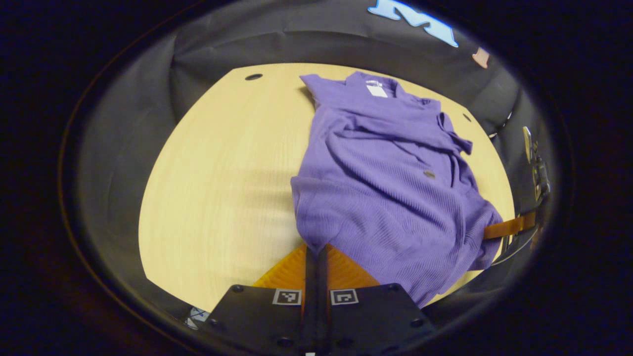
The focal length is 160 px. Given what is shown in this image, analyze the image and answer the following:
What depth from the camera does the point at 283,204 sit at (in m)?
0.215

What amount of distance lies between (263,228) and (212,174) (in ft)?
0.480

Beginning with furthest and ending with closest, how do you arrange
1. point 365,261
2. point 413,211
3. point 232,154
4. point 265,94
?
1. point 265,94
2. point 232,154
3. point 413,211
4. point 365,261

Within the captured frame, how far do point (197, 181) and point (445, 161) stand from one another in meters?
0.499

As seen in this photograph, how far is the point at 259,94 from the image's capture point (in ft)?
1.167

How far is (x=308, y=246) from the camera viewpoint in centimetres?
12.3

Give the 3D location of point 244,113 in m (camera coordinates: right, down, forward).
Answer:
(-0.170, -0.181, 0.313)

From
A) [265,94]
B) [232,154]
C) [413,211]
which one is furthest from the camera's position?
[265,94]

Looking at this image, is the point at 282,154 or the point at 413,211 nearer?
the point at 413,211

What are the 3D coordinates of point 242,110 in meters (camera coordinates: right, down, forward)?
(-0.183, -0.199, 0.321)

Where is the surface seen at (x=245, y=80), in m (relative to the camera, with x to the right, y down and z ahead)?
(-0.259, -0.412, 0.417)

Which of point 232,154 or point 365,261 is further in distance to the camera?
point 232,154

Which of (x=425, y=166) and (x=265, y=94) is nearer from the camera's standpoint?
(x=425, y=166)

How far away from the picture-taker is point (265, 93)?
35.8 centimetres

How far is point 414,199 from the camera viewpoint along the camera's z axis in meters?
0.196

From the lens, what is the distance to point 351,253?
14.5 centimetres

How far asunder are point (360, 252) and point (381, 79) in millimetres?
559

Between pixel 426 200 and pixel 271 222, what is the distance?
23.1cm

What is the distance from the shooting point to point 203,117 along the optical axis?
0.320 meters

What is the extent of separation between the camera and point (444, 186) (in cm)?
18.7

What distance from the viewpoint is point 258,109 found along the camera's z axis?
319 millimetres

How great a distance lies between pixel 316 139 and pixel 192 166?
0.253 metres

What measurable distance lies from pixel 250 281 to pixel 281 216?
0.118m
